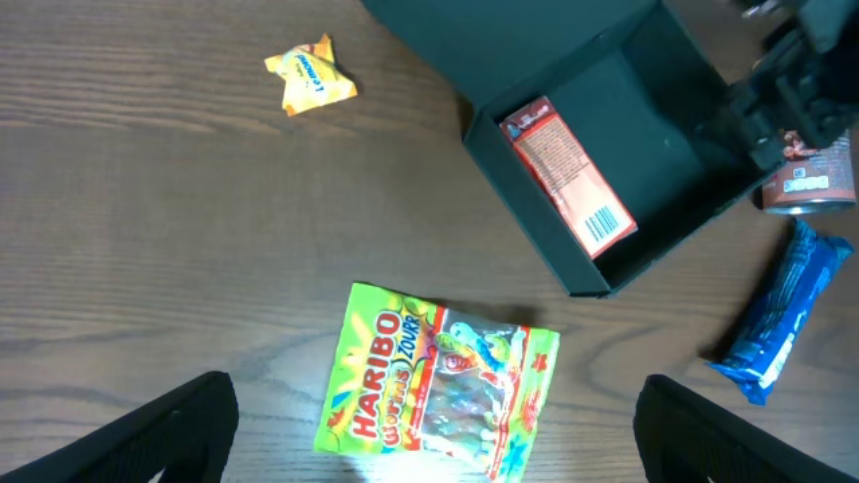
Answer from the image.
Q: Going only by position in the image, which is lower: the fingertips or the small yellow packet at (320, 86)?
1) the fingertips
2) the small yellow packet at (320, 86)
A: 1
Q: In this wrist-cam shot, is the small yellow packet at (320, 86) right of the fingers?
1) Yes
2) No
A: 2
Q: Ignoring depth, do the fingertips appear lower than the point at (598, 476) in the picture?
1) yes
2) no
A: 2
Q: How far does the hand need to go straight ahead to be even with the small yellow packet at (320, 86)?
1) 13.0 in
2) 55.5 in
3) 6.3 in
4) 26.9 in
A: 1
